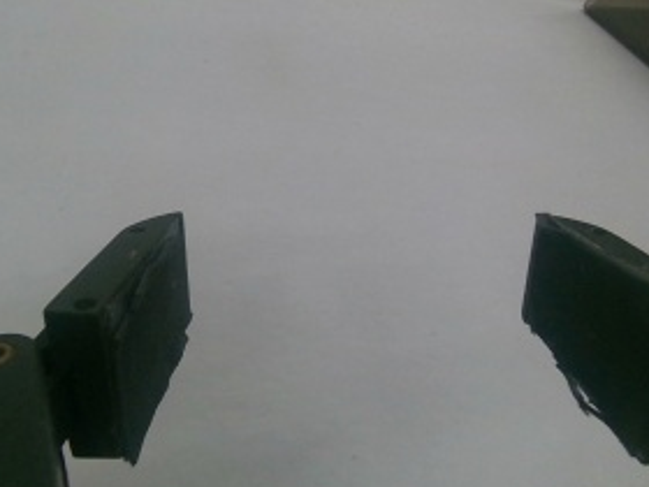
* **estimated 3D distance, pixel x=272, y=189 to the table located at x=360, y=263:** 48 mm
